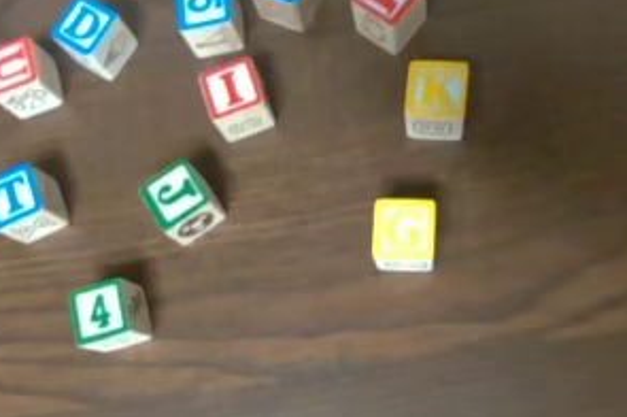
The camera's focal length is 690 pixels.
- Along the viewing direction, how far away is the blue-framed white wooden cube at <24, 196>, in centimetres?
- 37.0 centimetres.
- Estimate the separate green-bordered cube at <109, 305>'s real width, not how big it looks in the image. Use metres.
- 0.038 metres.
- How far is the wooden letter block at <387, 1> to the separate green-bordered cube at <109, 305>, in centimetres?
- 21.4 centimetres.
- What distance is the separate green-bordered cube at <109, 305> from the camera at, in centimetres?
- 35.3 centimetres.
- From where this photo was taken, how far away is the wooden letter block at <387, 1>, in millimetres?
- 360 millimetres.
